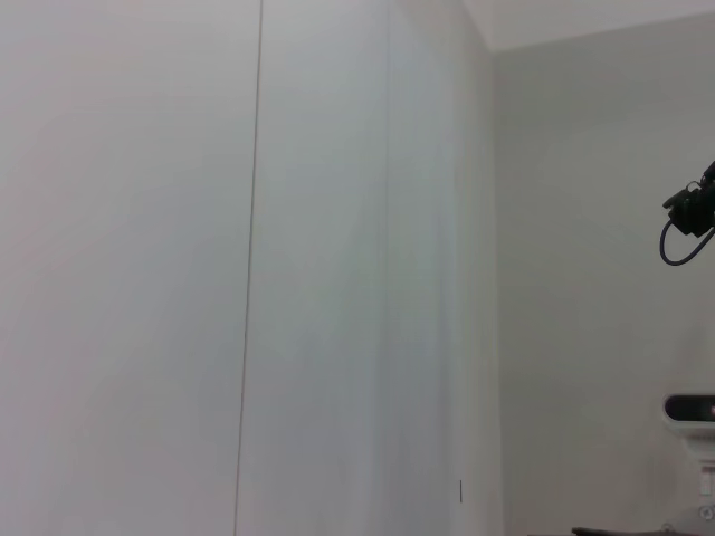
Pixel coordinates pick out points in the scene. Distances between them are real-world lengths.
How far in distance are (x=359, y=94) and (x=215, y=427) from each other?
0.561 m

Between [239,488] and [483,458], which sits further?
[483,458]

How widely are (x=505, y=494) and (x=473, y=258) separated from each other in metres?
0.583

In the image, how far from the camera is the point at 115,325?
20.98 inches

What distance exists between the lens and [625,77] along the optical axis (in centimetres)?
173.6

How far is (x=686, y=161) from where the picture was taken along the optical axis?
1.645 meters

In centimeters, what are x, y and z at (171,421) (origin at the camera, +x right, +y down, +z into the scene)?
(-15.3, 12.9, 58.4)

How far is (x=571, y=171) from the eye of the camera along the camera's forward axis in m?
1.734

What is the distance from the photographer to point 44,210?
0.480 m

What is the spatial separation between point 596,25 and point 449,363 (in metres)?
1.045

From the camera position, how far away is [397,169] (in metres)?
1.122

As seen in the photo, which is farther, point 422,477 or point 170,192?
point 422,477

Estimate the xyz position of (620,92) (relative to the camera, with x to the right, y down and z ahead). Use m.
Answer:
(0.681, -0.453, 1.733)

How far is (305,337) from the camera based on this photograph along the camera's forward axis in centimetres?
80.6

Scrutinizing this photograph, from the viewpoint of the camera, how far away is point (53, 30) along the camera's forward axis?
499 millimetres

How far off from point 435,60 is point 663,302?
783 mm

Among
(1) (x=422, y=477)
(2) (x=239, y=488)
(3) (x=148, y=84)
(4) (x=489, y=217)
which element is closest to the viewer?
(3) (x=148, y=84)

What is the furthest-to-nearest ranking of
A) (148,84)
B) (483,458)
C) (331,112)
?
1. (483,458)
2. (331,112)
3. (148,84)

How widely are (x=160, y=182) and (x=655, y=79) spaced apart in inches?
59.18

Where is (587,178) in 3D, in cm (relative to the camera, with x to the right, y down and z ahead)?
(59.3, -23.4, 171.7)

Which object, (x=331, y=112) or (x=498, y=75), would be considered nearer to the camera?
(x=331, y=112)

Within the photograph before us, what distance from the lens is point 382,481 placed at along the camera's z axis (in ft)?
3.238

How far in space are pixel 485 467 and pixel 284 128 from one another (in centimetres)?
100.3
